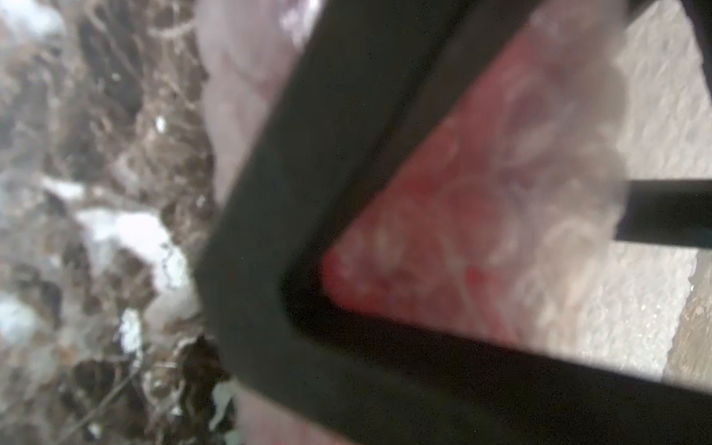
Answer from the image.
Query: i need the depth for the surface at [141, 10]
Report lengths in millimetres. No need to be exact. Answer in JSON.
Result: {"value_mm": 67}
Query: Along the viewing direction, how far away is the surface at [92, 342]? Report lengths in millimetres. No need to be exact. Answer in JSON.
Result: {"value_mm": 77}
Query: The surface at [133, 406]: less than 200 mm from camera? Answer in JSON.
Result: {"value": true}
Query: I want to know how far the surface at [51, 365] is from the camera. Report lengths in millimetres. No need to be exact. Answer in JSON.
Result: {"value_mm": 75}
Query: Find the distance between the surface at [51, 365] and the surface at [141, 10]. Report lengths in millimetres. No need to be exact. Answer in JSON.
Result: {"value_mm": 57}
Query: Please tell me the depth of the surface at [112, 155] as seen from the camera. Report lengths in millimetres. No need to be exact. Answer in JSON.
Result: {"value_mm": 71}
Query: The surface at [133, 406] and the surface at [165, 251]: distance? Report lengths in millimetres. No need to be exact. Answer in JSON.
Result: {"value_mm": 29}
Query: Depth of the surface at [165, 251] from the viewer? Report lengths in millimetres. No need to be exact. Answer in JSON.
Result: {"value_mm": 79}
